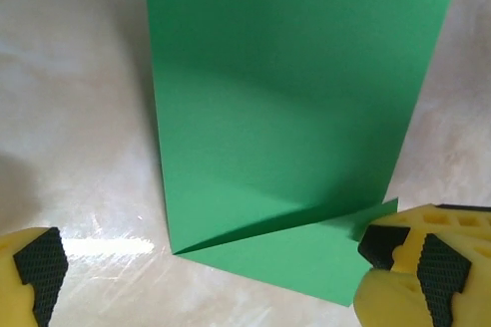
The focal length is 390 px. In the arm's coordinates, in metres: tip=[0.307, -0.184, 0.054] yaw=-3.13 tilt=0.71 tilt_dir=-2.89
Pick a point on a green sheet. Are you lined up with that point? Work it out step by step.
Green sheet: at (292, 46)
Where the gripper would land if it went straight down: (163, 189)
Offset right in the image ~ 0.037 m
Offset up in the image ~ 0.044 m
Image right, in the arm's axes = (cos(yaw), sin(yaw)) = (cos(-3.13), sin(-3.13)) = (-1.000, -0.012)
Image up, in the arm's axes = (-sin(yaw), cos(yaw)) = (0.012, -1.000)
Move = offset right * image right + offset up * image up = 0.037 * (-1.000, -0.012) + 0.044 * (0.012, -1.000) = (-0.036, -0.044) m
Goal = tip + move = (0.307, -0.184) + (-0.036, -0.044) = (0.271, -0.228) m
Distance to move = sqrt((-0.036)**2 + (-0.044)**2) = 0.057 m
Lined up (within 0.02 m)? 0.057 >= 0.02, so no
